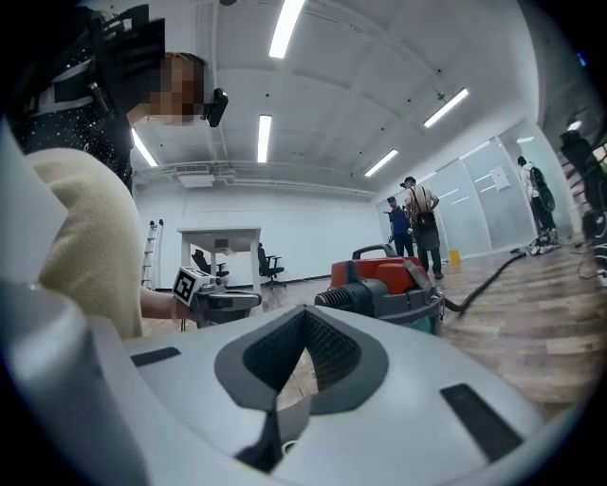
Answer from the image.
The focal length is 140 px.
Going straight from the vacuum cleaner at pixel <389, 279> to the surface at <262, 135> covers 3.12 m.
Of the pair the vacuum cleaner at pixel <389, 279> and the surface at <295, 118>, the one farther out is the surface at <295, 118>.
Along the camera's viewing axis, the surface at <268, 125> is 2.16 m out.
